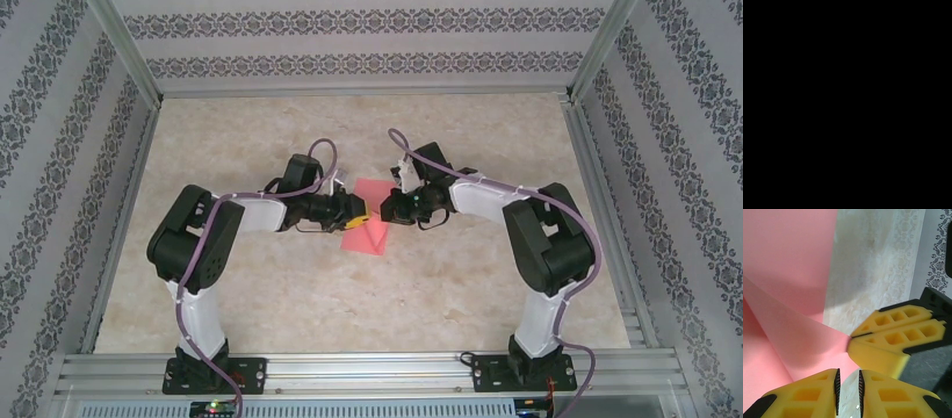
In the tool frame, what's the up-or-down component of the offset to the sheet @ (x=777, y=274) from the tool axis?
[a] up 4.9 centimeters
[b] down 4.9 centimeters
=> [a] up 4.9 centimeters
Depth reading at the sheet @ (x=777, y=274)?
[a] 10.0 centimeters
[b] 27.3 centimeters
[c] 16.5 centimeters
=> [a] 10.0 centimeters
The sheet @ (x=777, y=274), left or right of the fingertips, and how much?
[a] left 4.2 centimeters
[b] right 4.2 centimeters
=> [a] left 4.2 centimeters
